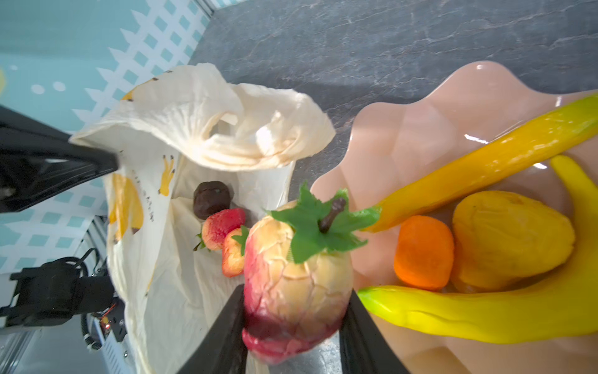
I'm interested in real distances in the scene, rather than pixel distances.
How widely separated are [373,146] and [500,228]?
0.401 ft

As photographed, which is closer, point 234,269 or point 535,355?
point 535,355

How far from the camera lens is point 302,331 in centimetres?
7.3

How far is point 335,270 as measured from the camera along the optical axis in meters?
0.077

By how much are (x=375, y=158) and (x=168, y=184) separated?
234 millimetres

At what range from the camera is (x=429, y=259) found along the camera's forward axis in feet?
0.557

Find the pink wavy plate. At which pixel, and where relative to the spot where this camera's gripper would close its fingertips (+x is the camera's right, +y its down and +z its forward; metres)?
(404, 136), offset (0.120, -0.097, 0.134)

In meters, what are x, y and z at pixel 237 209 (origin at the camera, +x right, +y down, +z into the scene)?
(-0.091, 0.041, 0.336)

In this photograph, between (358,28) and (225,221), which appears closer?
(225,221)

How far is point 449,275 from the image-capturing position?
6.53 inches

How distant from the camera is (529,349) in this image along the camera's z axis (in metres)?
0.149

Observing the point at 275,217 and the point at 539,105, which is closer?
the point at 275,217

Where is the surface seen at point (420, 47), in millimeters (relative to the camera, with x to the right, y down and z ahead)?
(179, -177, 296)

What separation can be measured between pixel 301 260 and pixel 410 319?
13.9cm

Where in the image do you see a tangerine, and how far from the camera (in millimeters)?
[424,252], 173 millimeters

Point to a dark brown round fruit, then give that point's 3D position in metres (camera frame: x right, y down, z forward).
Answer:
[213,197], at (-0.130, 0.024, 0.338)

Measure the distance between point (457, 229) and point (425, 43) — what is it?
10.09 inches

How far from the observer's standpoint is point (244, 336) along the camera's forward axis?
0.076 m

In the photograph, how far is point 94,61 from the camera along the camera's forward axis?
0.560 meters

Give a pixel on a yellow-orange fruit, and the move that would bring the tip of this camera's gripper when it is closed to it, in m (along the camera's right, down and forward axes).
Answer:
[511,239], offset (0.145, -0.014, 0.044)

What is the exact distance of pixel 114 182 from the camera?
0.196 meters
